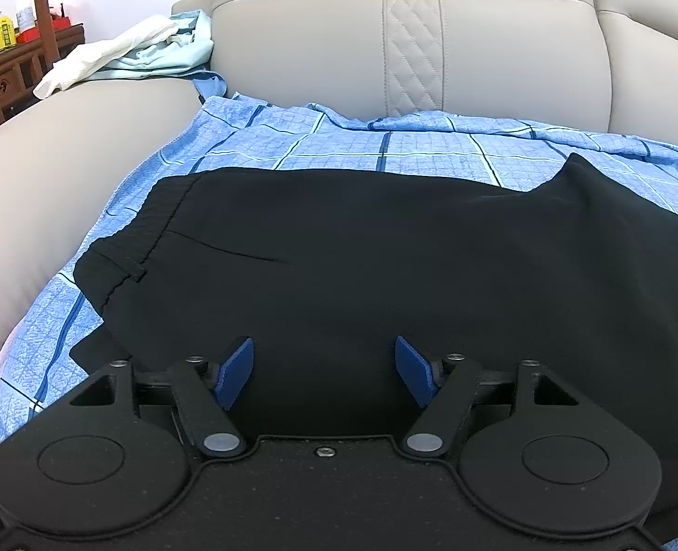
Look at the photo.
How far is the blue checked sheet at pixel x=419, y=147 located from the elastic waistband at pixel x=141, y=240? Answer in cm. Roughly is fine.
The distance is about 28 cm.
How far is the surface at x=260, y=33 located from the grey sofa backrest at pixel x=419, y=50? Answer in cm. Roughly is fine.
The distance is about 26 cm.
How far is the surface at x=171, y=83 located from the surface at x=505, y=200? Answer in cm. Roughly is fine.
The distance is about 50 cm.
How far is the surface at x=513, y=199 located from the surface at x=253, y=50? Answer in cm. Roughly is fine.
The distance is about 48 cm.
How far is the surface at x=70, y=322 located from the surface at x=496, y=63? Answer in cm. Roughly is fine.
The distance is about 57 cm.
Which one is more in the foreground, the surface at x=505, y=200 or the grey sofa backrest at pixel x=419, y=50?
The surface at x=505, y=200, it seems.
